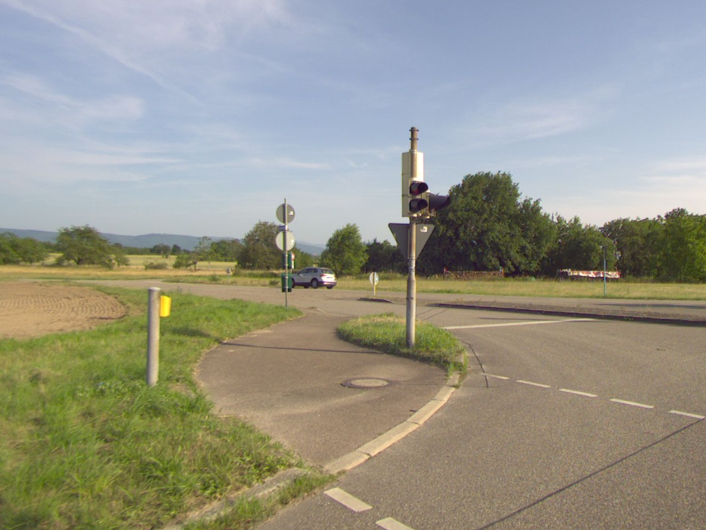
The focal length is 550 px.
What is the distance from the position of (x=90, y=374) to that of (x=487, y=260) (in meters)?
69.5

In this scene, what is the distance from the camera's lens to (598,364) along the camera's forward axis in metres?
8.28

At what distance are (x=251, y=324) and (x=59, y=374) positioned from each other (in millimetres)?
6965

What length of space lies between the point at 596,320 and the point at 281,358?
10899 millimetres

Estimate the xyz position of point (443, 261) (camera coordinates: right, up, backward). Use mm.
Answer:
(13151, 458, -78781)

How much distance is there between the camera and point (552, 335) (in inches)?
481

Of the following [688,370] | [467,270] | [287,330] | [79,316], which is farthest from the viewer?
[467,270]

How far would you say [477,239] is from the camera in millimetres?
76236

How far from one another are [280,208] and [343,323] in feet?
18.2

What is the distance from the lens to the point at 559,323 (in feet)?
49.4

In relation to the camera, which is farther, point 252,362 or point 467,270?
point 467,270

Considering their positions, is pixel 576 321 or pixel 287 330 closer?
pixel 287 330

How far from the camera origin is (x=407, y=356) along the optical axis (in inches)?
358

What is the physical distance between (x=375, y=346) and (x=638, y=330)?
722cm

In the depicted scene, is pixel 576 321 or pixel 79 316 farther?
pixel 79 316

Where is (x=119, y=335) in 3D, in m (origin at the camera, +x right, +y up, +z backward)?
(-4.22, -1.24, -10.53)

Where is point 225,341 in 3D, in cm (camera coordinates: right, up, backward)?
(-244, -143, -1099)

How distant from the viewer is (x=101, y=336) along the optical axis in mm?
10557

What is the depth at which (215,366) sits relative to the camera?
8.40m

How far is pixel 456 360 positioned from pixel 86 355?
209 inches

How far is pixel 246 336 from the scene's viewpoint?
11.9 meters

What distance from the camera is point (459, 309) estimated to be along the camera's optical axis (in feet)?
67.9

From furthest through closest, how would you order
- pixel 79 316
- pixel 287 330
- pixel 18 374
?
pixel 79 316, pixel 287 330, pixel 18 374
